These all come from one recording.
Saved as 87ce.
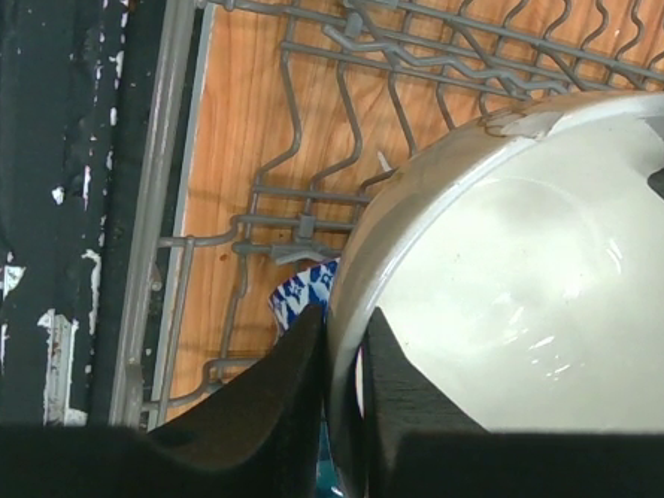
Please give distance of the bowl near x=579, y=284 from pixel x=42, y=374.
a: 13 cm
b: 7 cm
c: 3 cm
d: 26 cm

d: 26 cm

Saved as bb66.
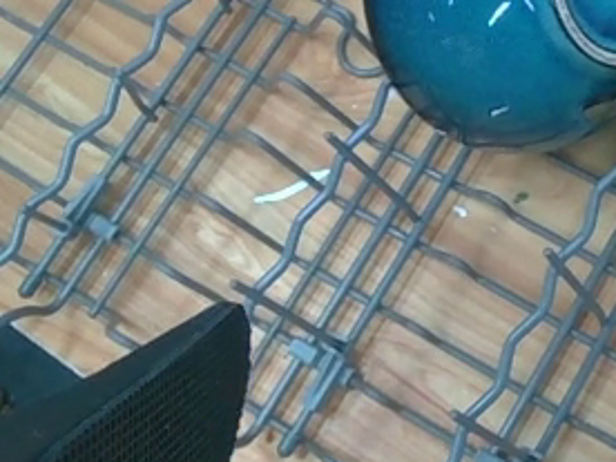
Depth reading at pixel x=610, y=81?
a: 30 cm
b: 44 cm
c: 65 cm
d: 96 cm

a: 30 cm

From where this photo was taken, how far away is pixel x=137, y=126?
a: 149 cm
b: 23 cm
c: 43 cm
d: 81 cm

c: 43 cm

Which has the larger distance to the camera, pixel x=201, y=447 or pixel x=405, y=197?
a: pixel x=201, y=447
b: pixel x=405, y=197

b: pixel x=405, y=197

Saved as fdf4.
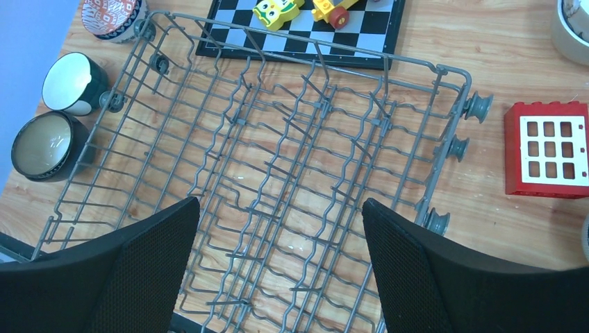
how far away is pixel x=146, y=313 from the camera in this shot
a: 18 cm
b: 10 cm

b: 10 cm

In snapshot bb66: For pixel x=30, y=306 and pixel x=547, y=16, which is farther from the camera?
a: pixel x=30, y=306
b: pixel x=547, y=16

a: pixel x=30, y=306

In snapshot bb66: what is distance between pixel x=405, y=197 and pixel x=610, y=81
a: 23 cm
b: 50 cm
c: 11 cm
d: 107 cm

c: 11 cm

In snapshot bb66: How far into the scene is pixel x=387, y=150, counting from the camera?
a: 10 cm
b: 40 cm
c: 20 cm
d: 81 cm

b: 40 cm

